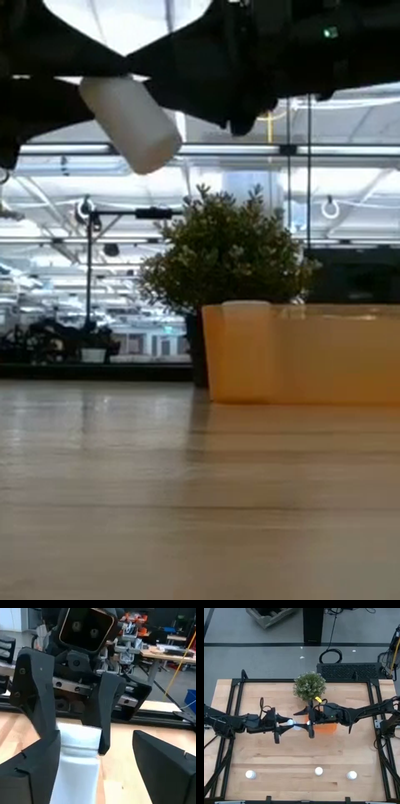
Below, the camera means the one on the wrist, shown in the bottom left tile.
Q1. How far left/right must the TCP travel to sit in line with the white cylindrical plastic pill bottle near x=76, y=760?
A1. My estimate is 1.2 cm to the left.

